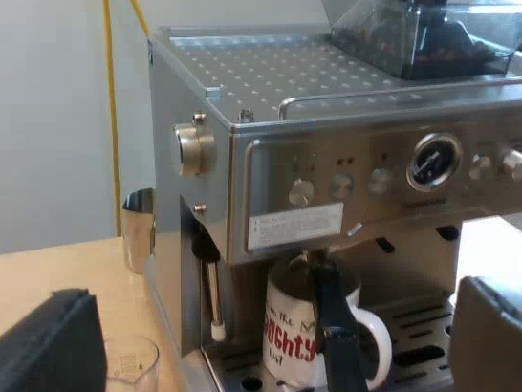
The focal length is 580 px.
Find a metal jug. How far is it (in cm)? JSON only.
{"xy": [139, 228], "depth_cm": 70.6}
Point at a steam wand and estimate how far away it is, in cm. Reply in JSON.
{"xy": [214, 294], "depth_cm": 50.6}
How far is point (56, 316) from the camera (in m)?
0.099
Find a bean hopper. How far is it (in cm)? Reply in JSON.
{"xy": [427, 24], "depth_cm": 42.1}
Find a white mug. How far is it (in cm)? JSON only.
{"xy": [286, 329], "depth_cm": 48.8}
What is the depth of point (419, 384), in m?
0.525
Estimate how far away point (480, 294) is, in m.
0.106
